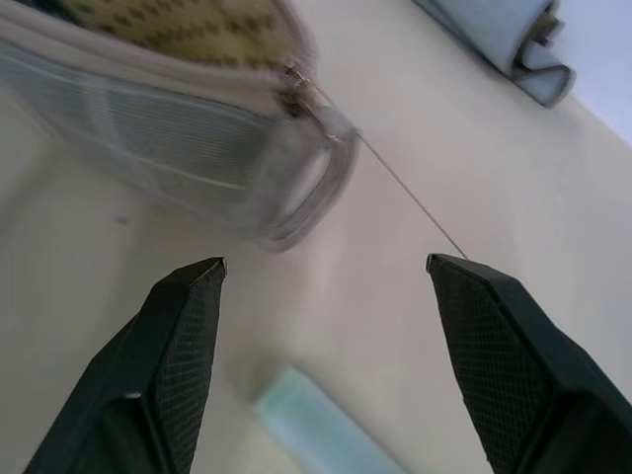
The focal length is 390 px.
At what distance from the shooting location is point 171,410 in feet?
0.204

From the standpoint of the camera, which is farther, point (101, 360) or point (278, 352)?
point (278, 352)

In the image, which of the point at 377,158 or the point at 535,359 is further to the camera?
the point at 377,158

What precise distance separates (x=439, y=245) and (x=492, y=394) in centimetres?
21.8

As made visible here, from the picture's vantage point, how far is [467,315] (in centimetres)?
8.0

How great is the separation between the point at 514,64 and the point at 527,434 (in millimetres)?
503

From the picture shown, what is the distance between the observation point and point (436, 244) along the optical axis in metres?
0.278

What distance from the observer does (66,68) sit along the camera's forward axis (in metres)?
0.128

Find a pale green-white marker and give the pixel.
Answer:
[318, 429]

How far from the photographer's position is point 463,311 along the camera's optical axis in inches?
3.26

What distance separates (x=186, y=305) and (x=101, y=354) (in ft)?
0.050

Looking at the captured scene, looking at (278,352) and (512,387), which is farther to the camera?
(278,352)

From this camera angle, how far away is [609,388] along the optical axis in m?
0.056

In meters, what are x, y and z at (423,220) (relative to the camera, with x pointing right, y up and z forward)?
(0.082, 0.012, 0.286)

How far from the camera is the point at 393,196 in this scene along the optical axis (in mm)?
286

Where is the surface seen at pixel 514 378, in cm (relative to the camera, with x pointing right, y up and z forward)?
(3.3, -2.3, 6.3)

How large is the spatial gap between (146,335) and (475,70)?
1.606 ft

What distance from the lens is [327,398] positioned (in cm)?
18.2
